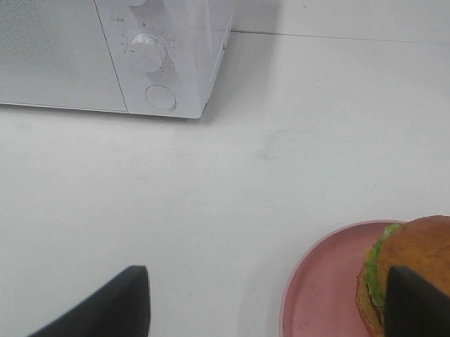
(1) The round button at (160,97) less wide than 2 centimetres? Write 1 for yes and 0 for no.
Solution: 0
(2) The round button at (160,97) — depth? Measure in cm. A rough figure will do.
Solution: 50
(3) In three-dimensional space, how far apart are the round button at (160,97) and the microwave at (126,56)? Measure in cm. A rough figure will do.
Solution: 6
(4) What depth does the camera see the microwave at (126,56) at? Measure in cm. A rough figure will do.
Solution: 46
